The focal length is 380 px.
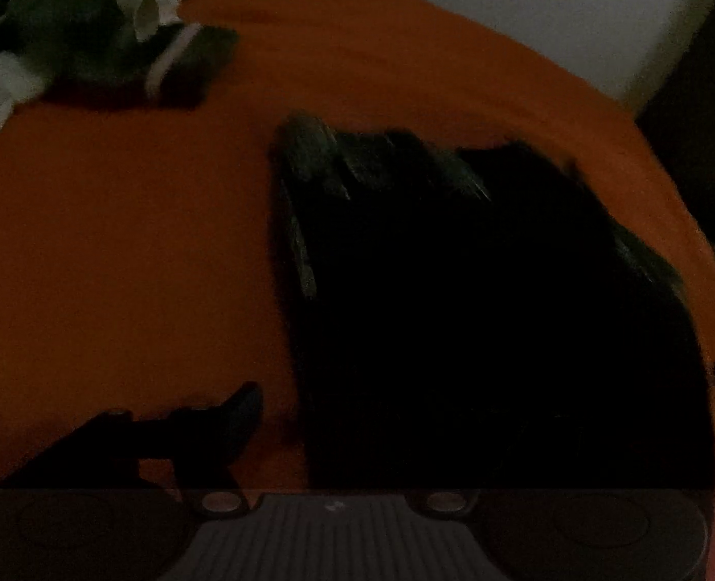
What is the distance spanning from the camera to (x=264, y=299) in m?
0.216

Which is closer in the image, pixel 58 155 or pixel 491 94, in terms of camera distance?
pixel 58 155

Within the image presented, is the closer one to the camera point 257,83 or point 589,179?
point 257,83

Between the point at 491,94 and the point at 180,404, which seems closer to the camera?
the point at 180,404

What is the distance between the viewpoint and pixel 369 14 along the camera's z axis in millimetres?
510

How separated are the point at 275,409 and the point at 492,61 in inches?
26.68

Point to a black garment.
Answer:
(481, 313)

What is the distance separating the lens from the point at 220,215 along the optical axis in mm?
236

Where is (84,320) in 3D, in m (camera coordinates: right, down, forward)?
(-0.150, 0.016, 0.172)

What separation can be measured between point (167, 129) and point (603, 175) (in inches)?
23.32

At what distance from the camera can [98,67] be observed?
236mm

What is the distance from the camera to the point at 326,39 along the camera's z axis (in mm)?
417

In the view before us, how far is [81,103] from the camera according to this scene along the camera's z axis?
247mm

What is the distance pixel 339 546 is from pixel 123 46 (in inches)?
15.55

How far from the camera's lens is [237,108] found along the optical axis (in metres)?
0.295

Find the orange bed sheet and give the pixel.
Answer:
[98, 262]

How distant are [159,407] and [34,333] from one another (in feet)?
0.293

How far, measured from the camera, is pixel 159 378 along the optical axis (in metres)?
0.174

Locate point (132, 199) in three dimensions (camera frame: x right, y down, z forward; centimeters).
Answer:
(-15.0, -6.2, 21.9)
